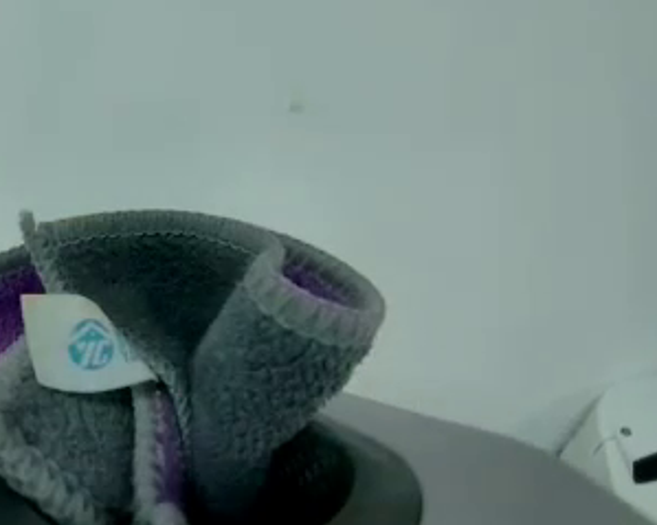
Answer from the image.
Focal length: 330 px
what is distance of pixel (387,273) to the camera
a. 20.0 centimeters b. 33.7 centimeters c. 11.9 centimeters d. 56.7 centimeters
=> d
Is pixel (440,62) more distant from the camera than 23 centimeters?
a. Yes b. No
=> a
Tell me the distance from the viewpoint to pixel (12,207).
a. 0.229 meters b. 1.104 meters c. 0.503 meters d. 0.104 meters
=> c
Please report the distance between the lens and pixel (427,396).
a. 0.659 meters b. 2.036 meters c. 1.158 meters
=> a
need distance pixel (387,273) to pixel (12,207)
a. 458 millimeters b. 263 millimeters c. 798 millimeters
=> c
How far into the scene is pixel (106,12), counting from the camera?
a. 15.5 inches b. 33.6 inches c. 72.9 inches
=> a
